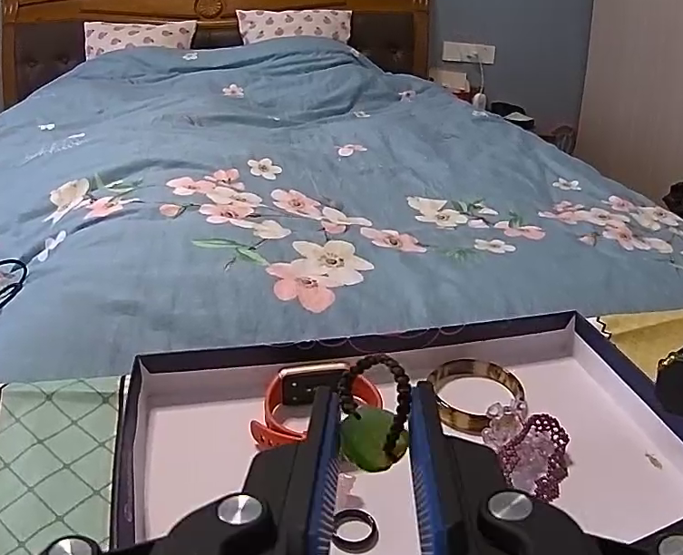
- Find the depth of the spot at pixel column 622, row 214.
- 90.2 cm
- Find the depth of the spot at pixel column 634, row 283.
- 65.6 cm
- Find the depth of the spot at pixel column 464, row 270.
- 65.7 cm
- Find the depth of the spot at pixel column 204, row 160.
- 90.1 cm
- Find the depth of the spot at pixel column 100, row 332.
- 47.5 cm
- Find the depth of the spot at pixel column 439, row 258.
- 69.0 cm
